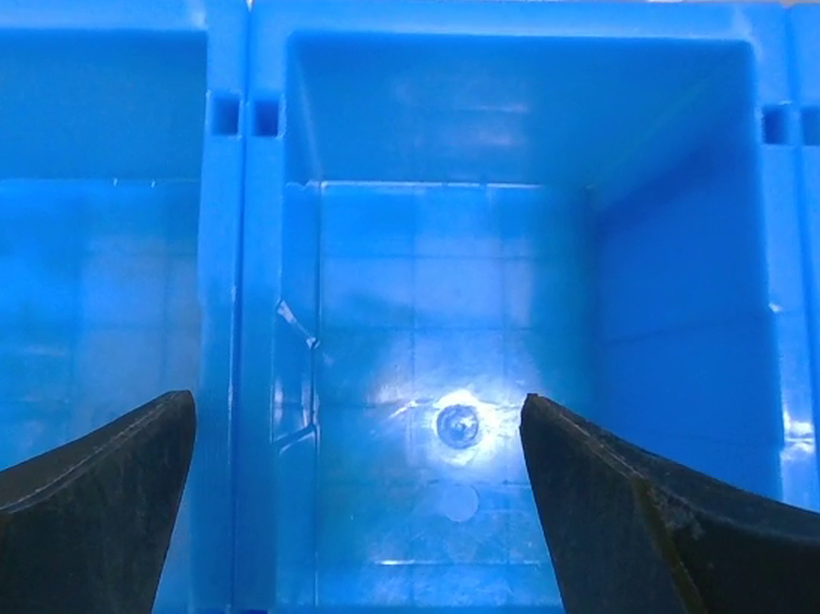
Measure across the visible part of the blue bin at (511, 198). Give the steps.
Physical span ≈ 14.9 cm
Edge pixels: (240, 344), (806, 350)
Span in the image = √((806 - 240)² + (350 - 344)²) = 566 px
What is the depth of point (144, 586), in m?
0.12
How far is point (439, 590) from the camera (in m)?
0.25
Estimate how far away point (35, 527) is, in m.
0.08
